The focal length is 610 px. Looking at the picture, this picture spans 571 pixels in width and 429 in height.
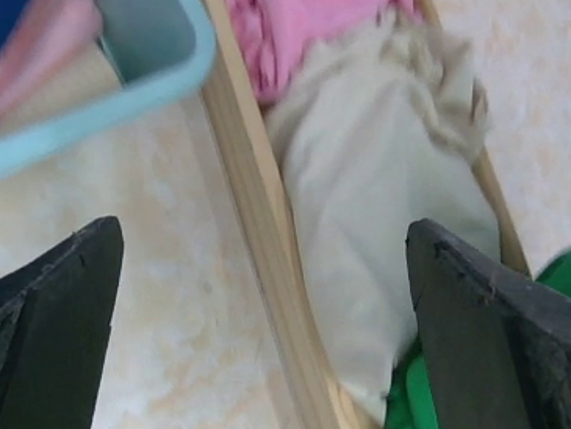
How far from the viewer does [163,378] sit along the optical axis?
42.6cm

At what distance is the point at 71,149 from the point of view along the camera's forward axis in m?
0.420

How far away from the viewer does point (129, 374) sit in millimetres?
414

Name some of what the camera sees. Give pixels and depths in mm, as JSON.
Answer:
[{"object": "wooden tray", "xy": [252, 194], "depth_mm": 450}]

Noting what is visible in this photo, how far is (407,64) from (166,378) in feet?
1.041

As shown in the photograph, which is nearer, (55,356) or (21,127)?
(55,356)

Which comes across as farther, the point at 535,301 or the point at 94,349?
the point at 94,349

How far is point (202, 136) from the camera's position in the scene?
0.473 metres

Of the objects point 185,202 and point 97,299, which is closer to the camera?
point 97,299

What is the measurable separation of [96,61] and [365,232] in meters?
0.210

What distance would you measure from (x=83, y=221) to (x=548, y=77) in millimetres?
556

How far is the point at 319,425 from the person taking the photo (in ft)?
1.481

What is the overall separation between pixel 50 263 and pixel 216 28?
350 mm

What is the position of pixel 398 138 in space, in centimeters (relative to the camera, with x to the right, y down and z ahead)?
(8.5, -5.8, 46.2)

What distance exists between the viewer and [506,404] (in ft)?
0.306

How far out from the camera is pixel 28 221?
398 millimetres

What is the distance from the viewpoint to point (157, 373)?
424 mm

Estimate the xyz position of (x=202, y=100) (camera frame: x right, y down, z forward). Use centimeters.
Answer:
(-6.6, -9.0, 47.8)
